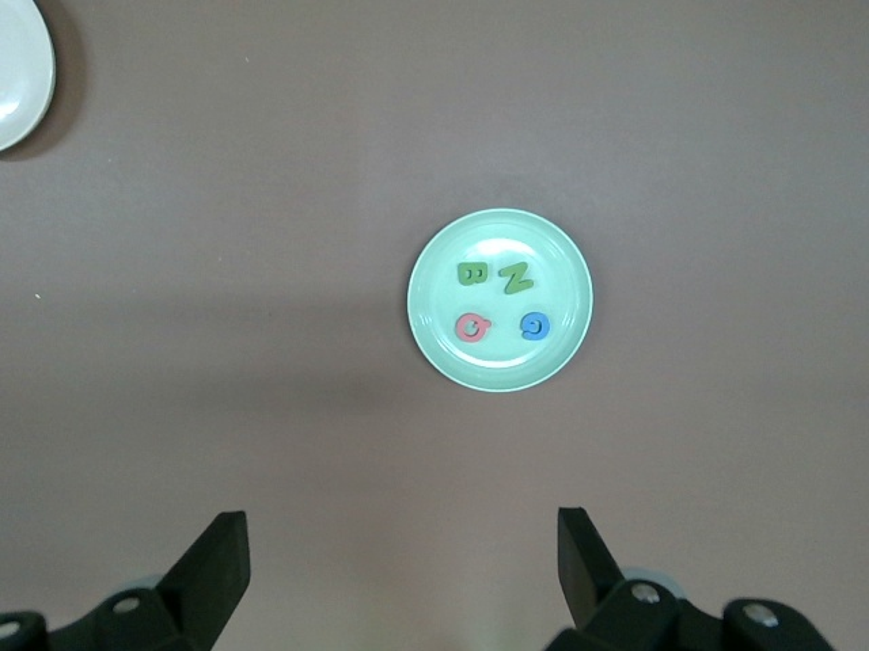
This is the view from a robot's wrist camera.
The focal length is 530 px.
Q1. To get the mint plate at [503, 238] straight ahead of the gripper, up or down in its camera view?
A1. Up, in the image.

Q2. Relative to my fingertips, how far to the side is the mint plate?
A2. Maybe 3 inches to the right.

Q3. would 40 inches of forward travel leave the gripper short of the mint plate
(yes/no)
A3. No

